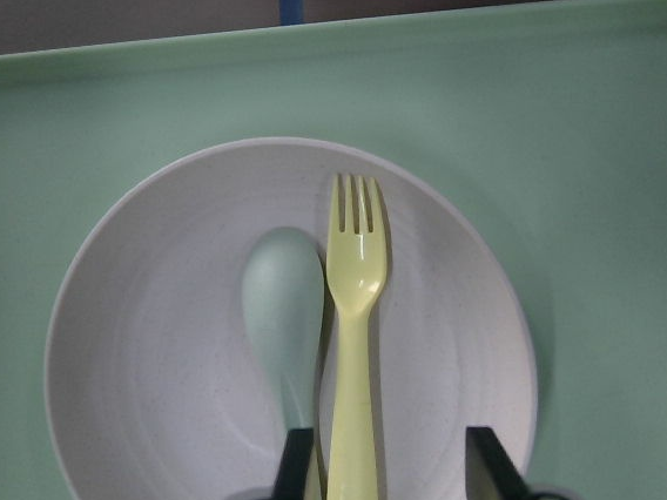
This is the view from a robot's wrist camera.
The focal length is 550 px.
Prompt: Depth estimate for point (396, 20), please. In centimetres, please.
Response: Approx. 23.0 centimetres.

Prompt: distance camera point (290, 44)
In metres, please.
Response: Approx. 0.240 metres.

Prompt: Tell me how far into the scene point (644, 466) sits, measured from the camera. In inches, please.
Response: Approx. 8.7 inches.

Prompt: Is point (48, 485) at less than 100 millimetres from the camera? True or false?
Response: False.

